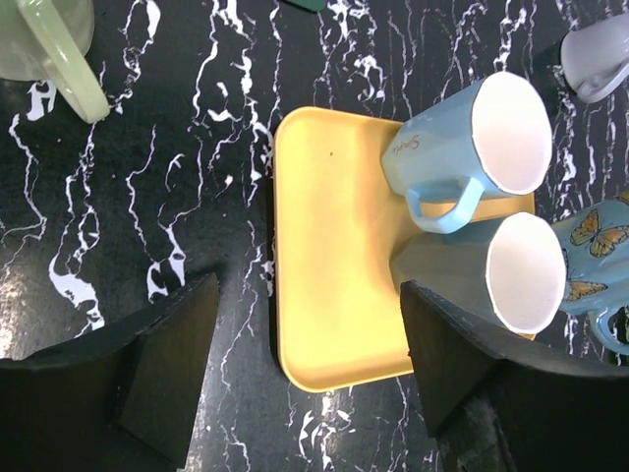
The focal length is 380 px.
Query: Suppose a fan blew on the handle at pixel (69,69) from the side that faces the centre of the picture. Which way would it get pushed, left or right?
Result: left
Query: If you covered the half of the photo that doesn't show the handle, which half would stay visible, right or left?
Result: left
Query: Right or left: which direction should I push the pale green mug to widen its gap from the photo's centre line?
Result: left
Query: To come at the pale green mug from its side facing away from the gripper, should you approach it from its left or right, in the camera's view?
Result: left
